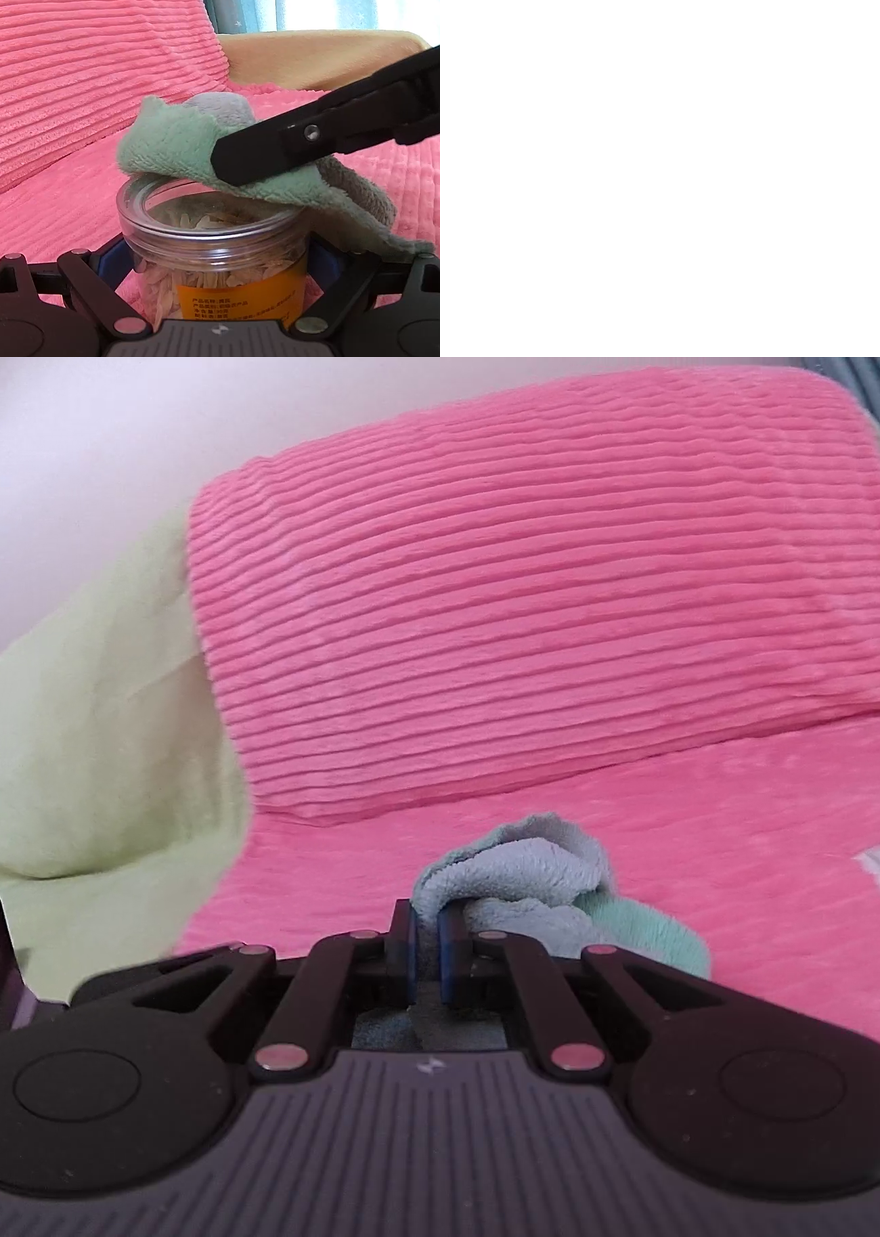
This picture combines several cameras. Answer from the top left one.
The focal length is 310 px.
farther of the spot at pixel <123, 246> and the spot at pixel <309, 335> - The spot at pixel <123, 246>.
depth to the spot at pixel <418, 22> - 31.4 in.
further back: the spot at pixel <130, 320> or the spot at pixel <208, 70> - The spot at pixel <208, 70>.
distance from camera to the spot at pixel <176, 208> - 5.3 in.
